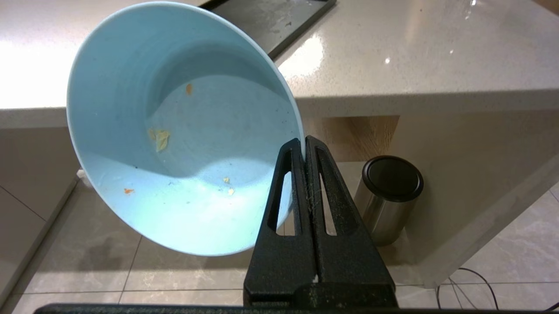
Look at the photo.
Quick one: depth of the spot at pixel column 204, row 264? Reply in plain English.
Relative to the camera, the spot at pixel column 204, row 264 sits at a depth of 109.7 centimeters.
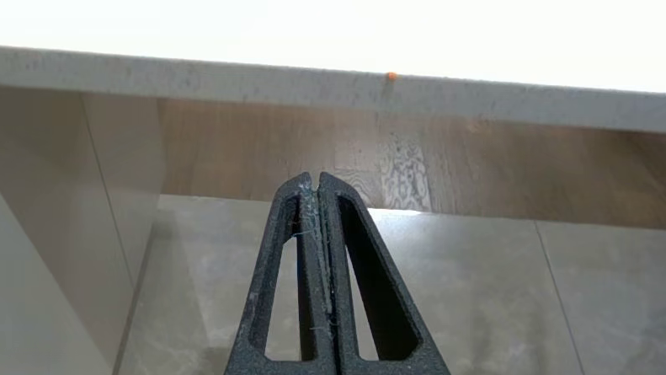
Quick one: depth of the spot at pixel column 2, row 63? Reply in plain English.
Relative to the camera, the spot at pixel column 2, row 63 sits at a depth of 38.6 centimeters.
